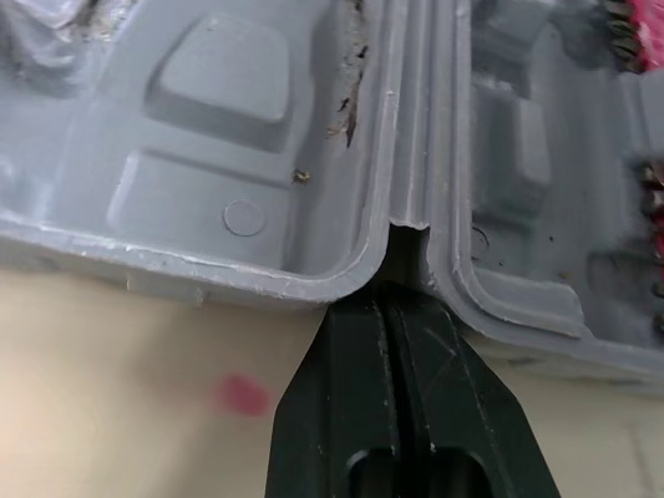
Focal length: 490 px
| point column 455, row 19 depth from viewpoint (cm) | 10.5 |
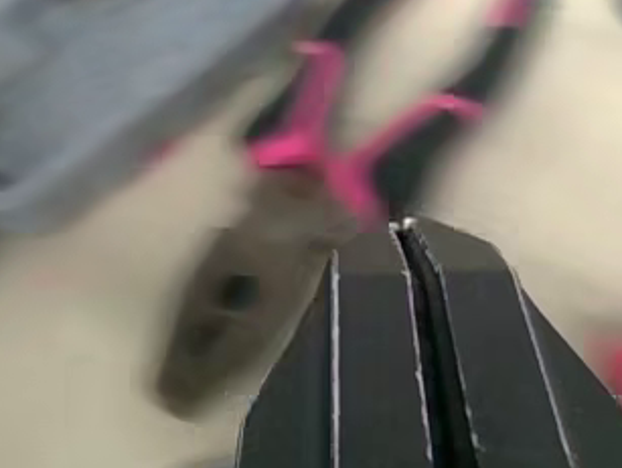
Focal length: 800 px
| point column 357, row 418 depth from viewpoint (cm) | 6.2 |
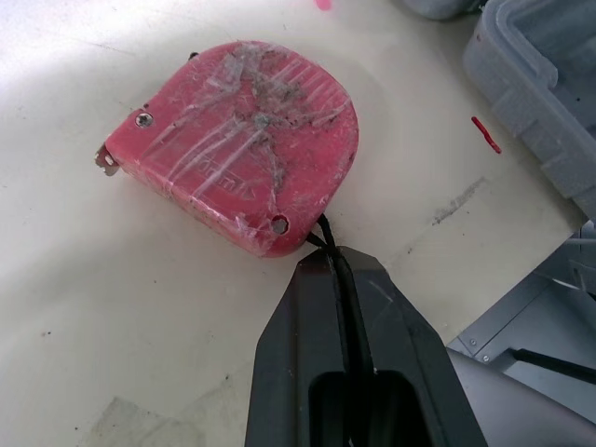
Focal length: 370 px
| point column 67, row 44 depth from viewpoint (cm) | 12.0 |
